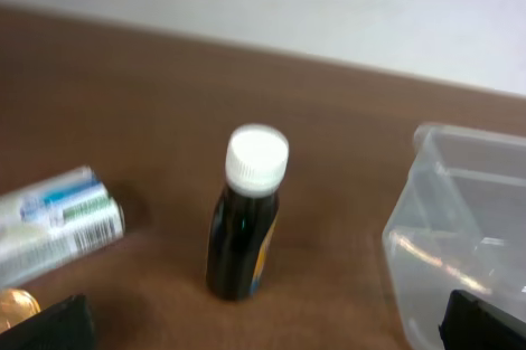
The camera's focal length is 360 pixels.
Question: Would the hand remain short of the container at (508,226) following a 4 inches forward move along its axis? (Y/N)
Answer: Y

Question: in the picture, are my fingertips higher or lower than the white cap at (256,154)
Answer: The fingertips are lower in the picture.

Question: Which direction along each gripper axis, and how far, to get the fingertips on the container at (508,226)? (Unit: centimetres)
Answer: Move the gripper 20.3 centimetres to the right, 9.6 centimetres down and 19.1 centimetres forward.

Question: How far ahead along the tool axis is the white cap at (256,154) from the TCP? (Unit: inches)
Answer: Approximately 3.7 inches.

